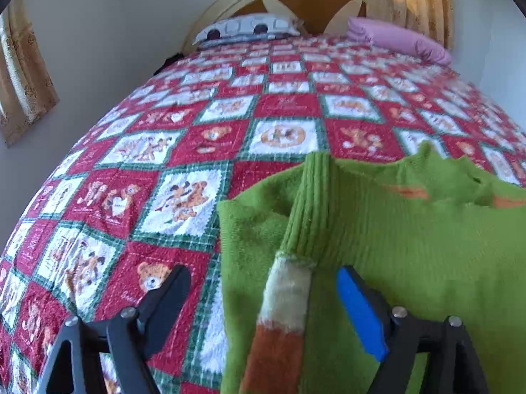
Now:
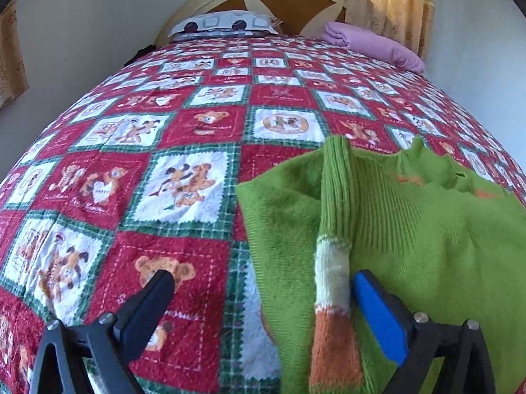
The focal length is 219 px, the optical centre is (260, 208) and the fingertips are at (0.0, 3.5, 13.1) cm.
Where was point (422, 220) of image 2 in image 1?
[414, 237]
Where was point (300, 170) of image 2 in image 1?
[279, 187]
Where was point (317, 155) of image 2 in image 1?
[298, 171]
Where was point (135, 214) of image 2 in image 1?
[143, 226]
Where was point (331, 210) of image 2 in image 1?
[295, 229]
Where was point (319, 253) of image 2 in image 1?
[273, 270]
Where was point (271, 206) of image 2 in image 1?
[240, 224]
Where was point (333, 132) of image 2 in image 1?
[329, 142]
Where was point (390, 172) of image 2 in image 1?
[387, 184]
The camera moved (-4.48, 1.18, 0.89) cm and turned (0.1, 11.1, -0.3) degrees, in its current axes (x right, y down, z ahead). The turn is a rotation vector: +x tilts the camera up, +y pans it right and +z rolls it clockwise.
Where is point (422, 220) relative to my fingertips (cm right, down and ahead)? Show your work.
Match in image 1: (414, 237)
Lens distortion: too large to triangulate
Depth ≈ 12.7 cm
Right of the camera ≈ 11.8 cm
Down from the camera ≈ 0.9 cm
From the fingertips = (right, down, depth) - fingertips = (11.8, 0.9, 12.7) - (0.0, 3.5, 13.1) = (11.8, -2.6, -0.4) cm
If I closed now, would that point be between the fingertips? no
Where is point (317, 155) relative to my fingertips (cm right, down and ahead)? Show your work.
Match in image 1: (298, 171)
Lens distortion: small
With the camera's turn undone = (298, 171) rotated by (-0.1, -11.1, 0.3) degrees = (255, 172)
Parallax in x = 255 - 317 = -62 px
Pixels from centre = 255 - 260 = -5 px
Depth = (focal length × move right - pixels from centre × move ahead) / parallax = (219 × (-4.48) - (-5) × 0.89) / (-62) = (-981.12 - (-4.45)) / (-62) = -976.67 / (-62) = 15.8 cm
Right of the camera ≈ 4.3 cm
Down from the camera ≈ -4.0 cm
From the fingertips = (right, down, depth) - fingertips = (4.3, -4.0, 15.8) - (0.0, 3.5, 13.1) = (4.3, -7.5, 2.7) cm
If I closed now, would that point be between the fingertips? no
